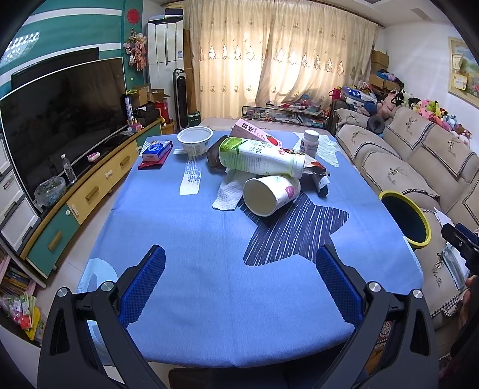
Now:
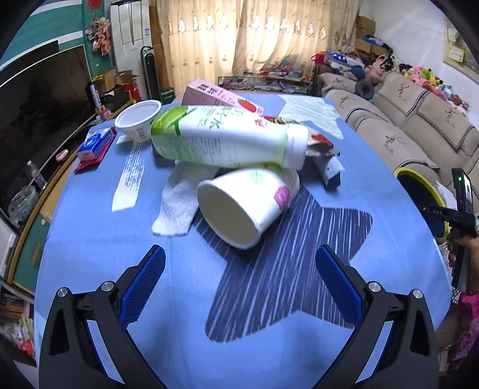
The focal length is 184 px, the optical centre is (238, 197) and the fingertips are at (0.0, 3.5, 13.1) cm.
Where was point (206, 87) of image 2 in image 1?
[246, 126]
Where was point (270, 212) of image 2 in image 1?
[283, 197]
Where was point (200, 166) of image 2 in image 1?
[245, 173]
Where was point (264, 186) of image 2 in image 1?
[281, 184]
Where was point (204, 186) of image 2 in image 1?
[251, 181]
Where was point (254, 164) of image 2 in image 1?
[276, 174]
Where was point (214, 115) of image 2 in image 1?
[258, 146]
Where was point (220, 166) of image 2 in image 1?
[257, 174]
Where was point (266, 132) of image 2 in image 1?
[284, 157]
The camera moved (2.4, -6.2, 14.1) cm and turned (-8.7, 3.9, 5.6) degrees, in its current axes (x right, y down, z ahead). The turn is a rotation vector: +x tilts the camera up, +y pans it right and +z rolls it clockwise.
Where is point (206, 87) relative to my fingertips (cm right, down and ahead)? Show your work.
In image 1: (246, 126)
Lens distortion: too large to triangulate
Depth ≈ 24.3 cm
Right of the camera ≈ -4.8 cm
Down from the camera ≈ -16.8 cm
Offset = (right, down, depth) - fingertips = (-4.8, -16.8, 24.3) - (0.0, 3.5, 13.1) = (-4.8, -20.3, 11.2) cm
Between the fingers? no
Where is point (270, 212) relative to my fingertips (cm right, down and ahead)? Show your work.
In image 1: (283, 197)
Lens distortion: small
Without the rotation = (283, 197) rotated by (8.7, -3.9, -5.6) degrees = (269, 165)
Disparity in y = 165 - 212 = -47 px
Pixels from centre = 165 - 197 = -32 px
Depth = (focal length · move down - pixels from centre · move ahead) / disparity = (184 · (-6.2) - (-32) · 14.1) / (-47) = (-1140.8 - (-451.2)) / (-47) = -689.6 / (-47) = 14.7 cm
Right of the camera = (x - centre x) · depth / focal length = (270 - 238) · 14.7 / 184 = 2.6 cm
Down from the camera = (y - centre y) · depth / focal length = (212 - 197) · 14.7 / 184 = 1.2 cm
Offset = (right, down, depth) - fingertips = (2.6, 1.2, 14.7) - (0.0, 3.5, 13.1) = (2.6, -2.3, 1.6) cm
Between the fingers? no
